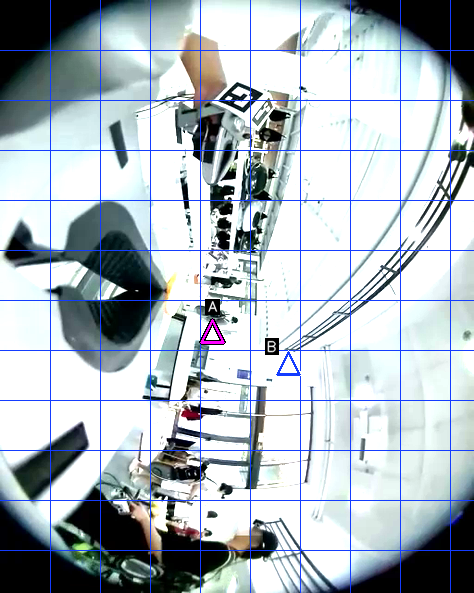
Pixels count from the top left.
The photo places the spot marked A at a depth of 4.5 meters.
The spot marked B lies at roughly 4.2 meters from the camera.
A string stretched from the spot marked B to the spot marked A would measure 2.8 meters.
